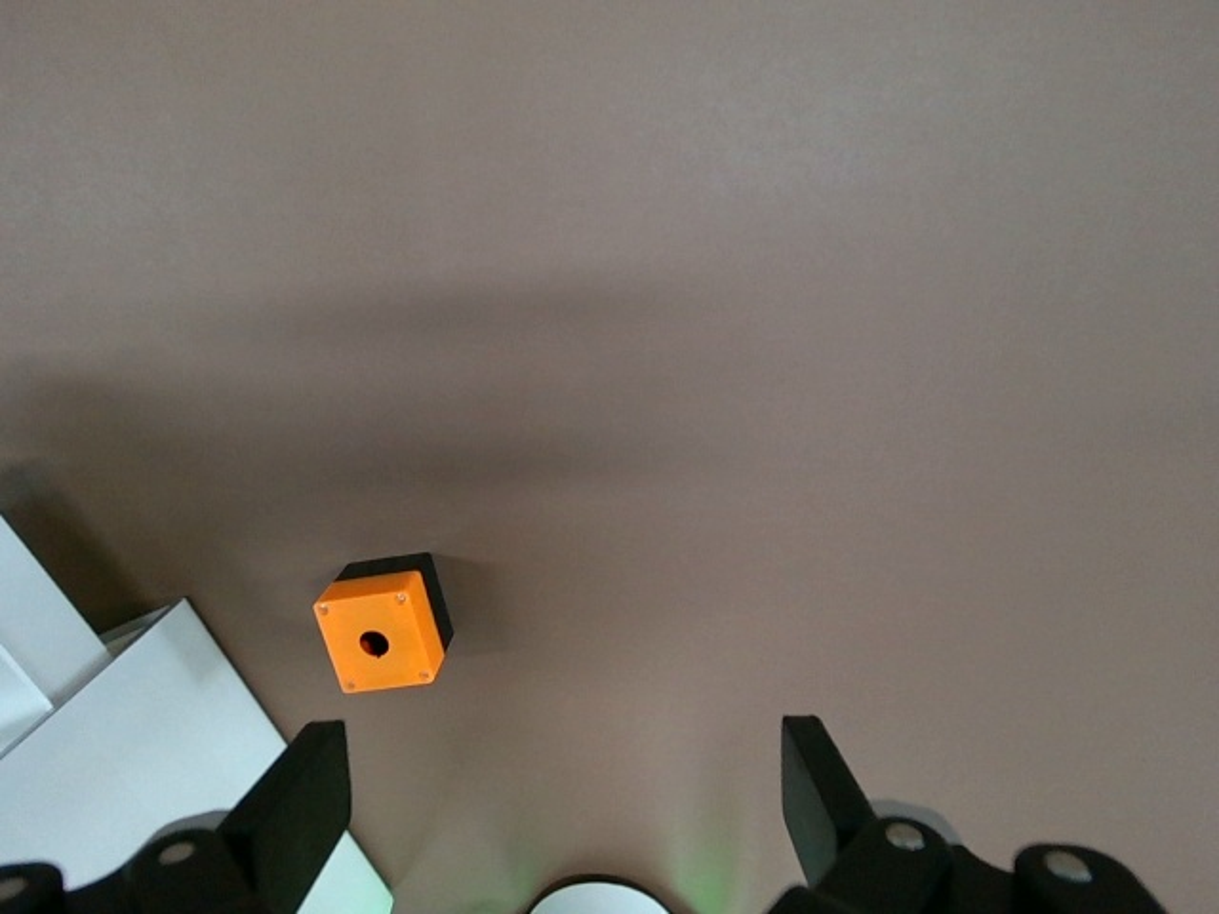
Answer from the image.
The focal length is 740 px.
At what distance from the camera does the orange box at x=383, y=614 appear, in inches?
It's 20.7 in away.

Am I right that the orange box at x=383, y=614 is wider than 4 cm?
yep

